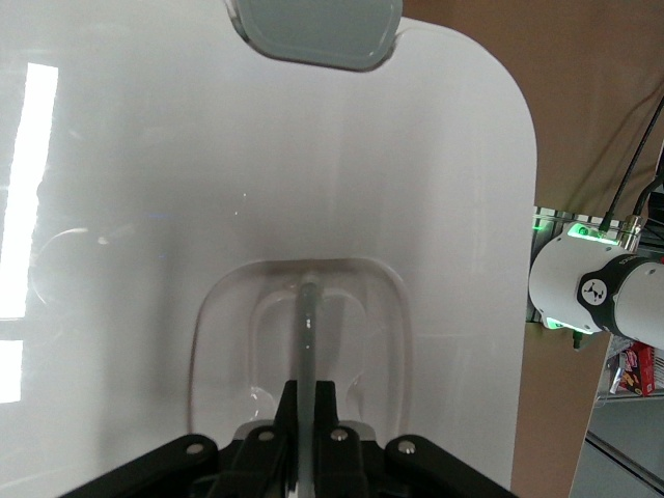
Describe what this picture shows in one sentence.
A black gripper holds a pale, rod-like object over a shiny white surface with a recessed area, with part of a white robot and a brown surface off to the right.
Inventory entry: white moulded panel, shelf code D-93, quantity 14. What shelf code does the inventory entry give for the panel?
The shelf code is D-93.
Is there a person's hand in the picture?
No, there isn't.
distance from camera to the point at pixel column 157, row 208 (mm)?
roughly 166 mm
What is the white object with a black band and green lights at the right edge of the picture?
It looks like part of a white robot arm.
